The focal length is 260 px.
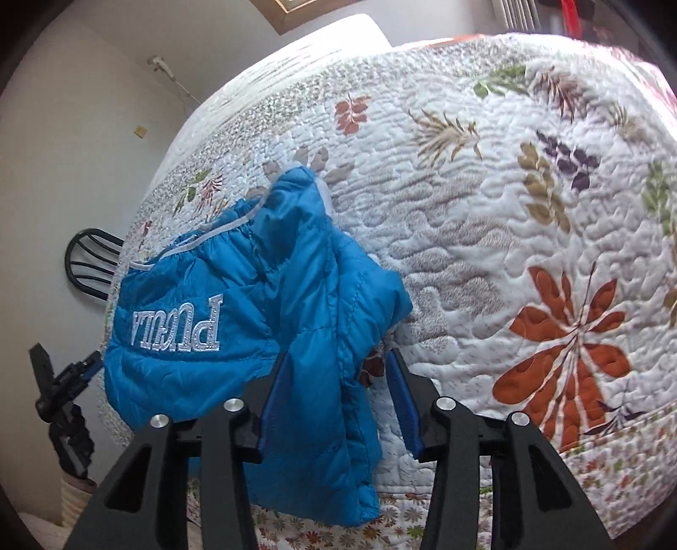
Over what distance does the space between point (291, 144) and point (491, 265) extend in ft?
1.01

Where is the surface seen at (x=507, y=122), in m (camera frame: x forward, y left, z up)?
(0.193, -0.183, 0.179)

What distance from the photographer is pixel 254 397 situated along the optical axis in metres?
0.08

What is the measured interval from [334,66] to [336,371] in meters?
0.56

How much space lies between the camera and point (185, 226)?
0.42 meters

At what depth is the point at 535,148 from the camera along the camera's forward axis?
0.17 meters

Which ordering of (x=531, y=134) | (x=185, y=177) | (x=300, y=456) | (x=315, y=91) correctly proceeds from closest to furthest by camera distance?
(x=300, y=456) → (x=531, y=134) → (x=315, y=91) → (x=185, y=177)

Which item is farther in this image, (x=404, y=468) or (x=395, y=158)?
(x=395, y=158)

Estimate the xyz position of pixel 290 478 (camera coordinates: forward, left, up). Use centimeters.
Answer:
(13.1, 3.1, -12.1)

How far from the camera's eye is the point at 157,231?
0.52 meters

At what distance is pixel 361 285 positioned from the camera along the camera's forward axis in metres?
0.15

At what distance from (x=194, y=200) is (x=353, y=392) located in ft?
1.61

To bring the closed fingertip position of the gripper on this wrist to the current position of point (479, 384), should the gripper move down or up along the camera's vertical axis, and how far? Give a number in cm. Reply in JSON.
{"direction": "down", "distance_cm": 2.6}

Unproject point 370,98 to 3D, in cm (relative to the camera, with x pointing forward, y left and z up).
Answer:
(28.6, -4.4, 25.8)

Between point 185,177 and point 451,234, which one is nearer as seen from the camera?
point 451,234

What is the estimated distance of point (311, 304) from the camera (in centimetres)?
14.9

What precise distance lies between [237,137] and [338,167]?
34.0cm

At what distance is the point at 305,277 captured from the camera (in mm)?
156

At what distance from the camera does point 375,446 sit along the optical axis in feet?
0.46

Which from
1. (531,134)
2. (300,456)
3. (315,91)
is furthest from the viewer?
(315,91)

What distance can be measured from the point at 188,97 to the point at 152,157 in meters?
0.49

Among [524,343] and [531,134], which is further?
[531,134]

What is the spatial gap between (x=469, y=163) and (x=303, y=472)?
0.885 ft

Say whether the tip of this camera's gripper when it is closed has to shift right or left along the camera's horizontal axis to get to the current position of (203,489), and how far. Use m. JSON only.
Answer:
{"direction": "left", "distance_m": 0.033}

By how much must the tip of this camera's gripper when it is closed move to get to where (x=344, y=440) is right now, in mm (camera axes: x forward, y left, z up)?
(0, -2, -50)

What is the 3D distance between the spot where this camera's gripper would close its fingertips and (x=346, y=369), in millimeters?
12

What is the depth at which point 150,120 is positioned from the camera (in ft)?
3.92
